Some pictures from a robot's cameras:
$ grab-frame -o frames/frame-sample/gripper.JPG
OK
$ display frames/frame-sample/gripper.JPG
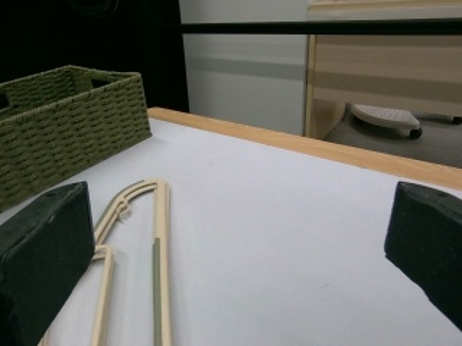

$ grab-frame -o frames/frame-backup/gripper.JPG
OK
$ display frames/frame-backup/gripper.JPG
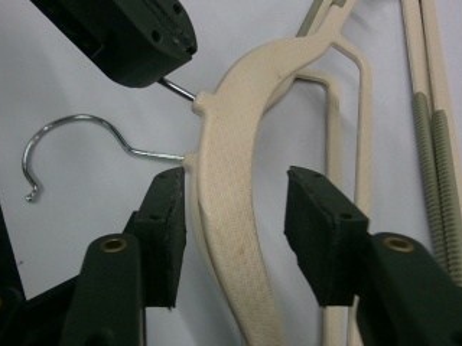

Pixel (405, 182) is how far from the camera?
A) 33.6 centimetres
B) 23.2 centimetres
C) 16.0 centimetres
C
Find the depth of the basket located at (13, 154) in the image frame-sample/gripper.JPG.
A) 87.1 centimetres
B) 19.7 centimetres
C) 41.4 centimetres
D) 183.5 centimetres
C
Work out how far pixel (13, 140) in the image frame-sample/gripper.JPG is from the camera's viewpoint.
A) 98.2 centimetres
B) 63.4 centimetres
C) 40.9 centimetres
C
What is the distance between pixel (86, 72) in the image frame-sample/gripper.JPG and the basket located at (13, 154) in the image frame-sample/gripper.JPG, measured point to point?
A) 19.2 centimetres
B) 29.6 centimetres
B
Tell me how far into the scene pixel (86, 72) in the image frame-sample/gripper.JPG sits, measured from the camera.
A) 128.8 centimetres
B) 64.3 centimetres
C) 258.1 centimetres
B
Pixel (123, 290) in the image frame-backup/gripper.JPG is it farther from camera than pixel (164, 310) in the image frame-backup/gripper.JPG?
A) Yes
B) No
B
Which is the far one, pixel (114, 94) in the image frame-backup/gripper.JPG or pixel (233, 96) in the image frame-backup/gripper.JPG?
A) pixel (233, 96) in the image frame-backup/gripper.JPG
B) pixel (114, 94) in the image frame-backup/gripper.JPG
B
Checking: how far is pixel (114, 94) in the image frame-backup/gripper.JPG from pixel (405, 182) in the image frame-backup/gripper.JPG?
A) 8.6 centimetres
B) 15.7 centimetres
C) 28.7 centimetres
B
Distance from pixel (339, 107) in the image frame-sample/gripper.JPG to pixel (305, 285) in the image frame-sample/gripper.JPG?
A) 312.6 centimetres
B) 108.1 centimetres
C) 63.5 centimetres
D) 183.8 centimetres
D
